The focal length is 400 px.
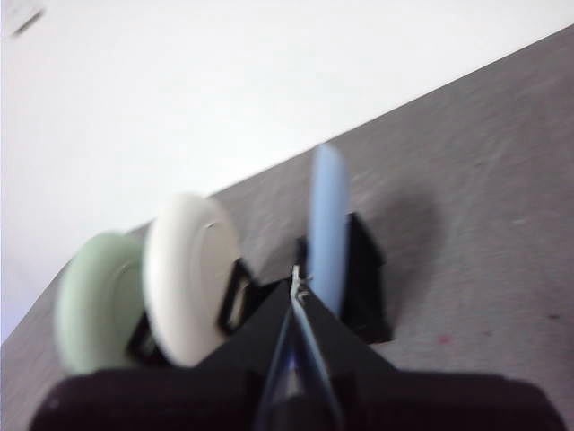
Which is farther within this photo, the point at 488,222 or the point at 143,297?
the point at 143,297

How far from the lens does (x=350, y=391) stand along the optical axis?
6.3 centimetres

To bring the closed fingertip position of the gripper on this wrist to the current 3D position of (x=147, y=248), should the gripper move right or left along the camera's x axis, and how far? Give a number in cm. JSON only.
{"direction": "left", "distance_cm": 14.0}

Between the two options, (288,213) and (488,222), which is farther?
(288,213)

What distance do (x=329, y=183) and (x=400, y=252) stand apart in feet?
0.601

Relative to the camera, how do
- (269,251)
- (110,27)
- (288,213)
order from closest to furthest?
(269,251)
(288,213)
(110,27)

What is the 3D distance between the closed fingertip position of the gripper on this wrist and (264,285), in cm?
41.8

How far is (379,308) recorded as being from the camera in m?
0.413

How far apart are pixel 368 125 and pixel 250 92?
23.4 cm

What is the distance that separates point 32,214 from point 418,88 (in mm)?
958

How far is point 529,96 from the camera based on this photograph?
0.570 m

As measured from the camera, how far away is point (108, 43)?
2.452 feet

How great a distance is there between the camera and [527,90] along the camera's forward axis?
1.911 ft

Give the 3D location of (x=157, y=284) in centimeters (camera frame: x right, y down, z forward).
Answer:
(-12.6, 6.5, 37.4)

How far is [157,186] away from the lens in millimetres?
932

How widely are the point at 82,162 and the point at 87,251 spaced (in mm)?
545

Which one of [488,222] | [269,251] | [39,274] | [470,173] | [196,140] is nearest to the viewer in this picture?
[488,222]

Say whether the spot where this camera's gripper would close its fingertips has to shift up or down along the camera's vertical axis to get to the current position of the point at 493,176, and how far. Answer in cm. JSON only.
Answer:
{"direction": "up", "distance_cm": 7.1}

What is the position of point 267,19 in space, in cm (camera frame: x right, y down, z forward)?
(-4.5, -33.4, 69.5)

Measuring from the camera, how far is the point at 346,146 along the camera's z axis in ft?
2.459

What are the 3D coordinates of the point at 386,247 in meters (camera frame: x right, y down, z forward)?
(0.112, 0.041, 0.494)

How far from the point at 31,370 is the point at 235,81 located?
25.35 inches

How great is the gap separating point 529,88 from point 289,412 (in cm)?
64.8

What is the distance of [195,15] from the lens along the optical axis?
0.703 metres

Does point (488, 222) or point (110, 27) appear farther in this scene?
point (110, 27)

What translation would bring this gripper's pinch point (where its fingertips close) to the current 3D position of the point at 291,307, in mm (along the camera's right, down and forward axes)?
(-1, 0, -23)

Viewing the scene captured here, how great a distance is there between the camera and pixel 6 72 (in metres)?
0.806
